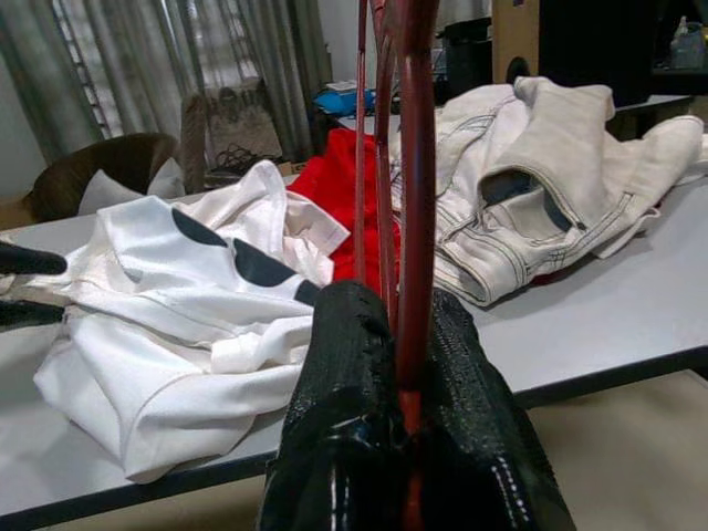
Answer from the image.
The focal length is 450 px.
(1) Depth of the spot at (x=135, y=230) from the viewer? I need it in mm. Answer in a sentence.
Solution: The depth of the spot at (x=135, y=230) is 368 mm.
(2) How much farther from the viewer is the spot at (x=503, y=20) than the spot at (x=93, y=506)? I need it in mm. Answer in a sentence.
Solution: Relative to the spot at (x=93, y=506), the spot at (x=503, y=20) is further back by 773 mm.
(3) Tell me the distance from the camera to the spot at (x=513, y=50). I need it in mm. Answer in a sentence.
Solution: The spot at (x=513, y=50) appears at a camera distance of 1002 mm.
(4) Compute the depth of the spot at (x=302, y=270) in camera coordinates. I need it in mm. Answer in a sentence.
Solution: The range from the camera to the spot at (x=302, y=270) is 371 mm.
